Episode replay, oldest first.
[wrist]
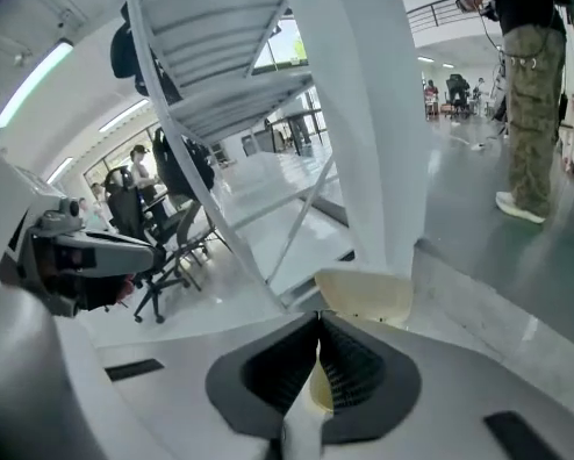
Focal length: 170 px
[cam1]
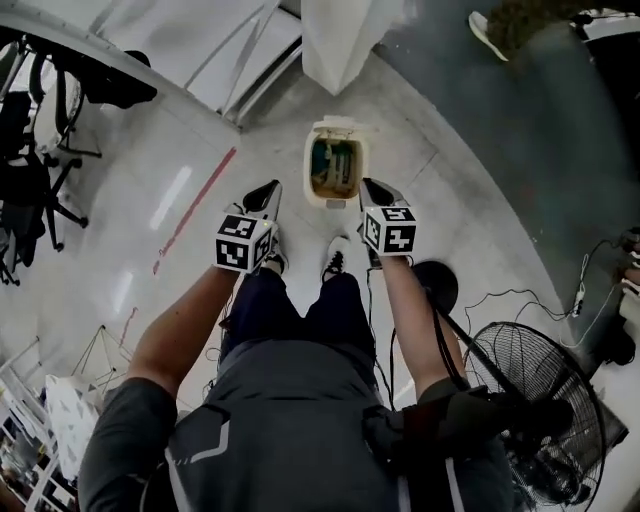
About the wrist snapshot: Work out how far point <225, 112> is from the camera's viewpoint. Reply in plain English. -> Judging by eye, point <225, 112> is 775mm from the camera.
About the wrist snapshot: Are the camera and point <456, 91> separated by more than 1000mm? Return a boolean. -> true
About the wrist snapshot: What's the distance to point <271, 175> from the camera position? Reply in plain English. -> Seen from the camera, point <271, 175> lies at a depth of 1038mm.
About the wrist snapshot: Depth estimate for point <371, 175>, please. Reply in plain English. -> The camera sees point <371, 175> at a depth of 439mm.
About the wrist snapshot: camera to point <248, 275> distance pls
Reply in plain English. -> From the lens, point <248, 275> is about 1388mm away.
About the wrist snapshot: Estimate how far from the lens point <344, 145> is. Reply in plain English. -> Point <344, 145> has a depth from the camera of 484mm.
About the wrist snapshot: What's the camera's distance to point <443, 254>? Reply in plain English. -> The distance from the camera to point <443, 254> comes out to 518mm.
